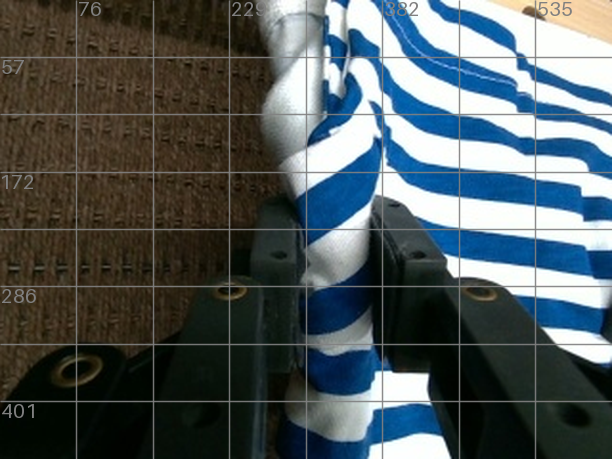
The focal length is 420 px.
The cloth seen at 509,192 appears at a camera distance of 0.132 metres.
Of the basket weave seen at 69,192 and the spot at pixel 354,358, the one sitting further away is the basket weave seen at 69,192.
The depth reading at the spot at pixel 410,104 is 0.128 metres.
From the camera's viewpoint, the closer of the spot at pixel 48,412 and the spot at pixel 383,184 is the spot at pixel 48,412.
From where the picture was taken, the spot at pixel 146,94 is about 0.248 metres away.
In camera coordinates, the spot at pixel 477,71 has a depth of 0.146 metres.
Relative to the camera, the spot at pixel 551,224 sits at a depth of 0.129 metres.
